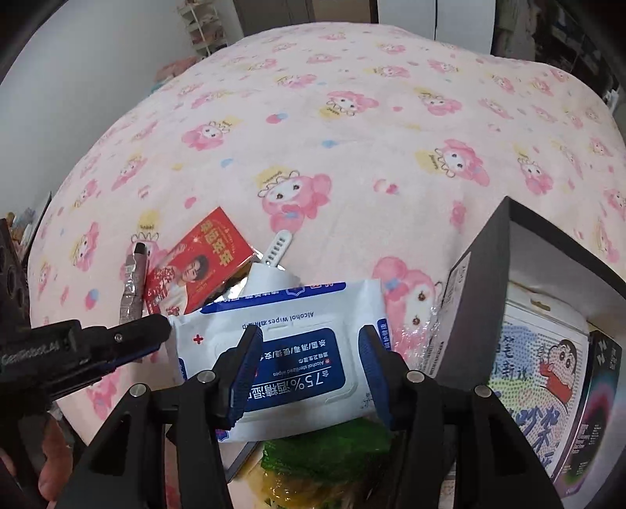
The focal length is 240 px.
Weighing the spot at pixel column 301, row 236 against the spot at pixel column 341, row 387 for camera distance, the nearer is the spot at pixel column 341, row 387.
For the spot at pixel column 135, row 372 versus the spot at pixel column 395, row 101, closer to the camera is the spot at pixel column 135, row 372.
In camera coordinates, the spot at pixel column 374, row 423 has a depth of 14.6 cm.
The camera's distance to the spot at pixel column 353, row 167 comes out to 24.7 cm.
In the real scene, the spot at pixel column 395, row 101 and the spot at pixel column 353, row 167 are separated by 18.6 cm, point to point.
The estimated depth of the spot at pixel column 246, row 165 from the camera is 27.7 cm.
The distance from the spot at pixel column 301, row 236 to the spot at pixel column 341, row 387 is 13.5 cm.
The estimated distance from the spot at pixel column 246, row 165 to the spot at pixel column 374, row 423 is 30.4 cm.
